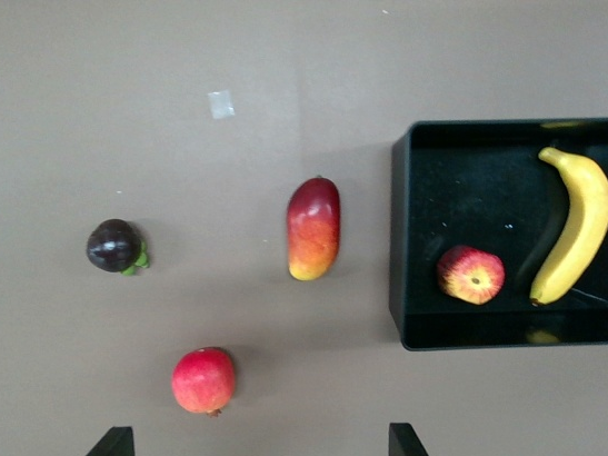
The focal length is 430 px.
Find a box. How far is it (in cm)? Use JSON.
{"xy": [471, 184], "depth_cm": 53.2}
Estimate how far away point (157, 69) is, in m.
0.50
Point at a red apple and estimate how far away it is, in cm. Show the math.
Location: (471, 273)
Edges: (437, 263), (502, 285)
Size in pixels = √((502 - 437)² + (285 - 263)²) = 69 px
Physical size ≈ 7.7 cm
Distance from the camera = focal length · physical size / size in pixels = 430 · 7.7 / 69 = 48.0 cm
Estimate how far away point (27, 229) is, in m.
0.53
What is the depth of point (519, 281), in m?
0.56
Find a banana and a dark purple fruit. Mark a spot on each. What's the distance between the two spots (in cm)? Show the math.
Banana: pixel (572, 253), depth ≈ 51.7 cm
Dark purple fruit: pixel (113, 249), depth ≈ 49.0 cm
Difference in the image plane ≈ 54.3 cm
Depth difference = 51.7 - 49.0 = 2.7 cm
Total distance = √(difference in the image plane² + depth difference²) = √(54.3² + 2.7²) = 54.4 cm
